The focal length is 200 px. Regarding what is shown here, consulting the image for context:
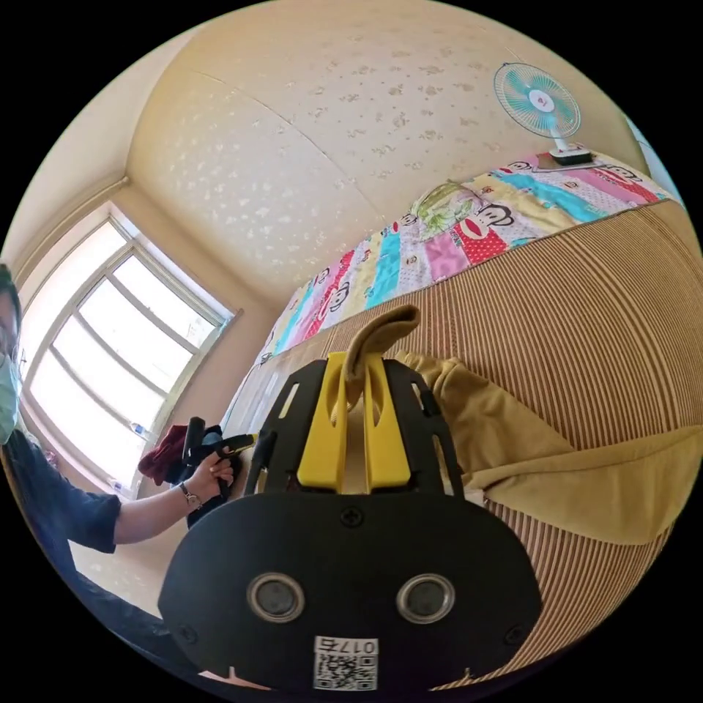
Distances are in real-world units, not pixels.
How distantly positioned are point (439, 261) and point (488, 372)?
1.347 feet

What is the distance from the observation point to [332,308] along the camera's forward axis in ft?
2.866

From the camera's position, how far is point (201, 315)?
160.2 cm

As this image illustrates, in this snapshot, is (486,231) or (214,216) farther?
(214,216)

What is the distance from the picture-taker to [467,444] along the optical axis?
229 millimetres

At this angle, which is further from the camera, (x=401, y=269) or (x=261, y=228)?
(x=261, y=228)

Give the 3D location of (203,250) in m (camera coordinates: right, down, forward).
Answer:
(-1.397, -1.031, 1.493)

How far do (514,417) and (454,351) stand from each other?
0.526 ft

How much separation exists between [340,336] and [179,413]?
57.24 inches

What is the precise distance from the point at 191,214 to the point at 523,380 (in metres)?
2.302

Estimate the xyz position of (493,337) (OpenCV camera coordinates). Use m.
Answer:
(0.238, -0.036, 0.292)

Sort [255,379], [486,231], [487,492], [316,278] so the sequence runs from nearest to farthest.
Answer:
[487,492] → [486,231] → [255,379] → [316,278]

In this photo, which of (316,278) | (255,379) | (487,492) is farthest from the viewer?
(316,278)

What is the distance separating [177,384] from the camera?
131.0 centimetres

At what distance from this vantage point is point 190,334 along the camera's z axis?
1.516 m

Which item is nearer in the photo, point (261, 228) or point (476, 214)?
point (476, 214)

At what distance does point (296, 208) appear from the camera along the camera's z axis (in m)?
1.114

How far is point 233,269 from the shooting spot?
1.638m

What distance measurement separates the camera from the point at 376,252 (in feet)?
3.059

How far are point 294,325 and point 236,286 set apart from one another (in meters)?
1.058

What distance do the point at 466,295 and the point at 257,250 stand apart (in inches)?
64.35

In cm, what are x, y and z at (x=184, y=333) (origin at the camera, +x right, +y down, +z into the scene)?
(-149.1, -22.6, 147.1)

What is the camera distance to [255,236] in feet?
4.397
